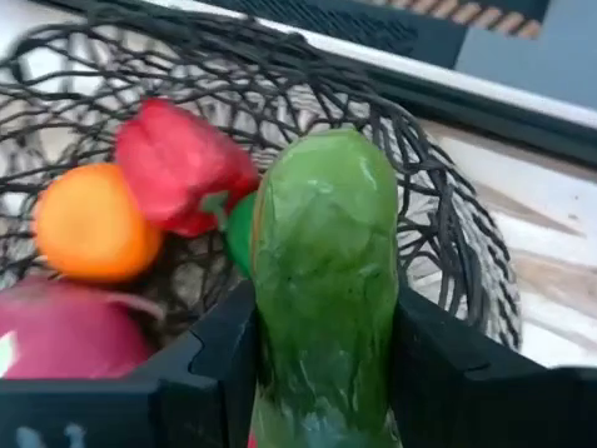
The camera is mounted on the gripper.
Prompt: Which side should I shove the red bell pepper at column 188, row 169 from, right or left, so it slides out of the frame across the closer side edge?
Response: right

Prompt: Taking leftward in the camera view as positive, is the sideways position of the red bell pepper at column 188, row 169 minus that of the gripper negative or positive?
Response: positive

